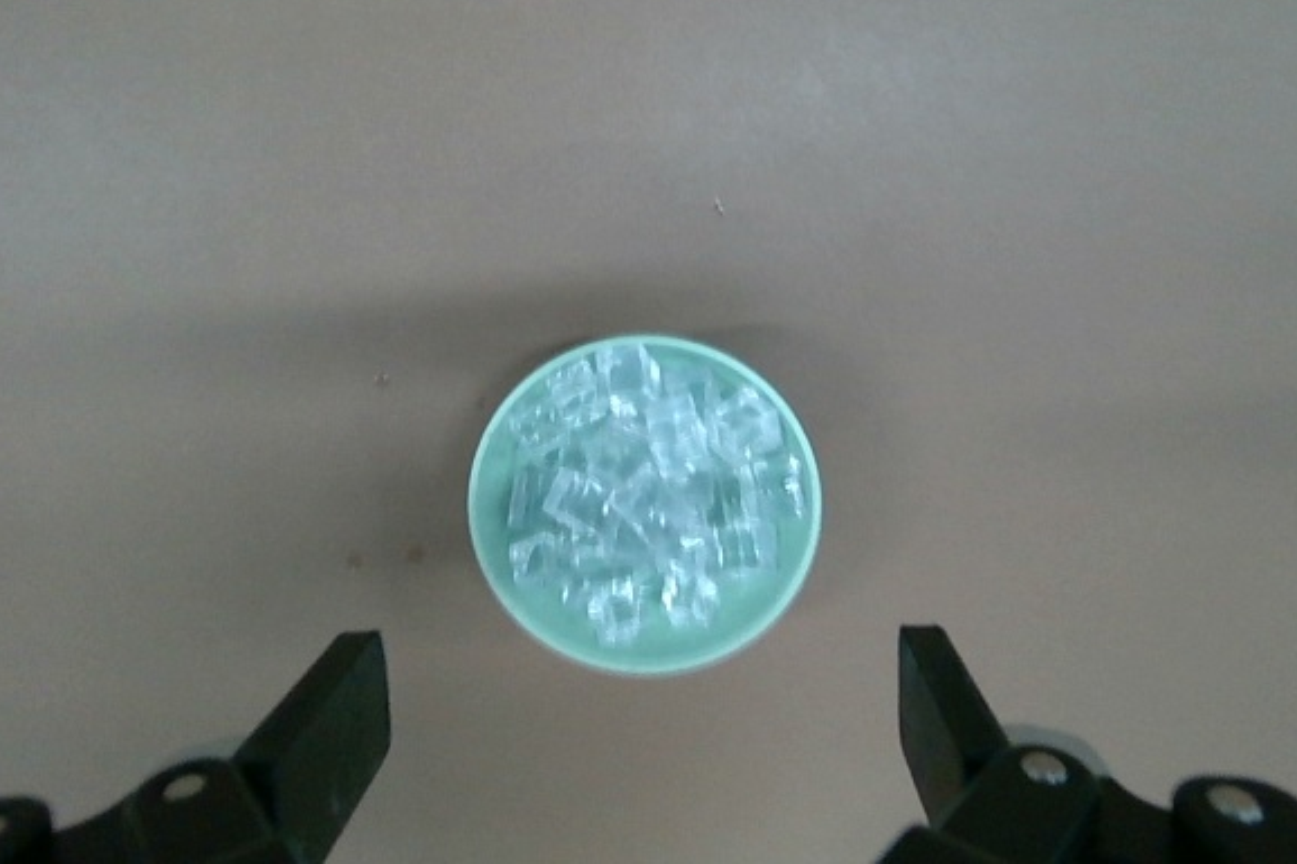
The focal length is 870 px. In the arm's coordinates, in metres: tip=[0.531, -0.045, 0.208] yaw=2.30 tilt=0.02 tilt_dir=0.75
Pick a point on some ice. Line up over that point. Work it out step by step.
Ice: pixel (629, 371)
Spot straight below the gripper: (668, 420)
Offset right in the image ≈ -0.014 m
Offset up in the image ≈ 0.020 m
Image right, in the arm's axes = (cos(yaw), sin(yaw)) = (cos(2.30), sin(2.30)) = (-0.666, 0.746)
Image up, in the arm's axes = (-sin(yaw), cos(yaw)) = (-0.746, -0.666)
Move = offset right * image right + offset up * image up = -0.014 * (-0.666, 0.746) + 0.020 * (-0.746, -0.666) = (-0.006, -0.024) m
Target = tip + move = (0.531, -0.045) + (-0.006, -0.024) = (0.525, -0.069) m
Length of the move = sqrt((-0.006)^2 + (-0.024)^2) = 0.025 m
Lined up to begin with (within 0.02 m)? 0.025 >= 0.02, so no
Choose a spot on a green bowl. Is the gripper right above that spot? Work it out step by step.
Green bowl: pixel (752, 607)
Spot straight below the gripper: (668, 420)
Offset right in the image ≈ 0.033 m
Offset up in the image ≈ -0.074 m
Image right, in the arm's axes = (cos(yaw), sin(yaw)) = (cos(2.30), sin(2.30)) = (-0.666, 0.746)
Image up, in the arm's axes = (-sin(yaw), cos(yaw)) = (-0.746, -0.666)
Move = offset right * image right + offset up * image up = 0.033 * (-0.666, 0.746) + (-0.074) * (-0.746, -0.666) = (0.033, 0.074) m
Target = tip + move = (0.531, -0.045) + (0.033, 0.074) = (0.564, 0.029) m
Length of the move = sqrt(0.033^2 + 0.074^2) = 0.081 m
Lined up (within 0.02 m)? 0.081 >= 0.02, so no
